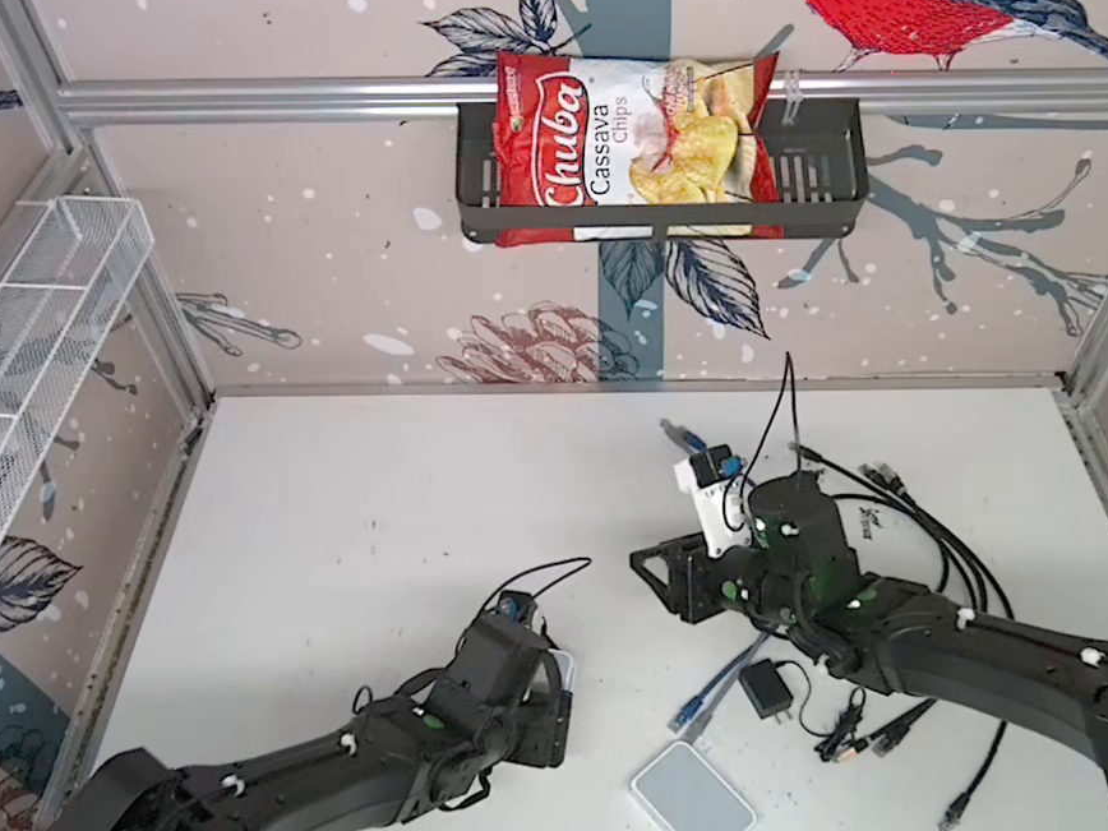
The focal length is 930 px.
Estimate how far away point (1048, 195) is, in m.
1.09
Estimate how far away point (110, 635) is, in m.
1.06
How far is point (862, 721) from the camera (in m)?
0.92
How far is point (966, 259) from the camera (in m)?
1.16
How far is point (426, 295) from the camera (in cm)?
118.4
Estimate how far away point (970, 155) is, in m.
1.05
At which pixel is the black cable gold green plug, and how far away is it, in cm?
(872, 474), 114.2 cm
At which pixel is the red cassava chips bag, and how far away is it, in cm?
(569, 128), 90.7 cm
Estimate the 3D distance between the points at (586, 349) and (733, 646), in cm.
47.0
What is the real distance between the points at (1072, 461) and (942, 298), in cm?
26.5
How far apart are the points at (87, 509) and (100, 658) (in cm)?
16.7
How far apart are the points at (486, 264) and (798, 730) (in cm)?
66.1
